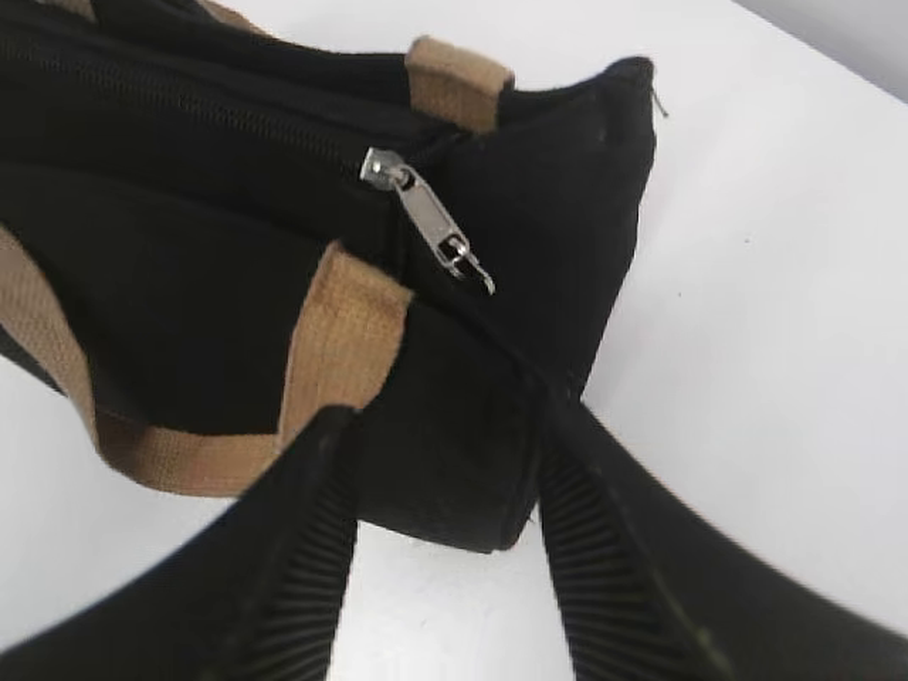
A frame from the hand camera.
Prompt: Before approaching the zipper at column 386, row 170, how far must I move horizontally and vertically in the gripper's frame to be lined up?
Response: 1 cm to the left, 4 cm up

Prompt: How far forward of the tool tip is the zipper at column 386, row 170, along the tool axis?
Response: roughly 5 cm

